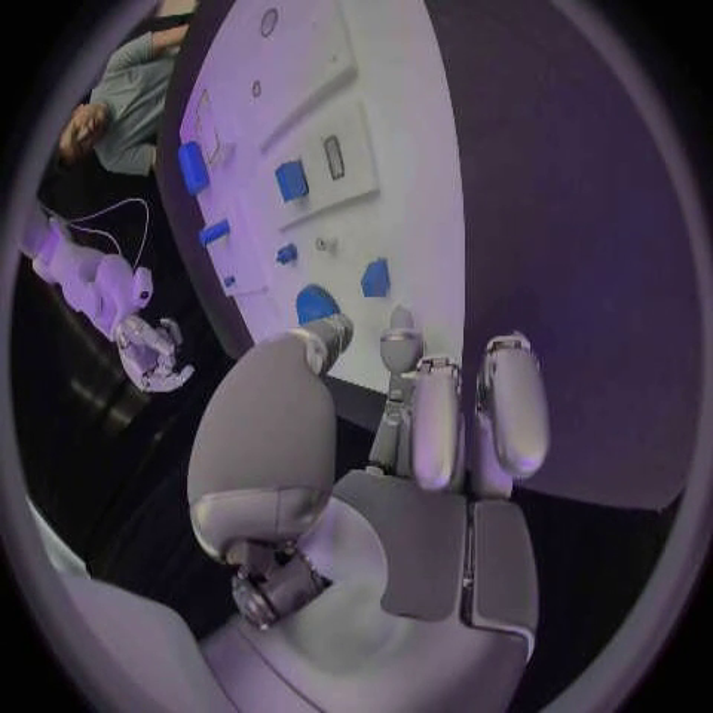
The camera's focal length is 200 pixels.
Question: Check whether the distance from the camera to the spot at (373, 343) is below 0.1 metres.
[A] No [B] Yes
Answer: [A]

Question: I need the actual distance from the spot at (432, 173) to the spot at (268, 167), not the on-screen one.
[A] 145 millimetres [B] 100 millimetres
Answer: [A]

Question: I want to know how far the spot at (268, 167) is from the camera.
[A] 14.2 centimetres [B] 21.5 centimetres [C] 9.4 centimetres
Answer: [A]

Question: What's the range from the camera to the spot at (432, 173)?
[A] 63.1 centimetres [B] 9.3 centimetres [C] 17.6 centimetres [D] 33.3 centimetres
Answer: [B]

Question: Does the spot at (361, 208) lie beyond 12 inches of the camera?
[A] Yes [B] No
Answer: [B]

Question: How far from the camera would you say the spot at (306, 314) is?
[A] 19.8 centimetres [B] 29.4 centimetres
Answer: [A]

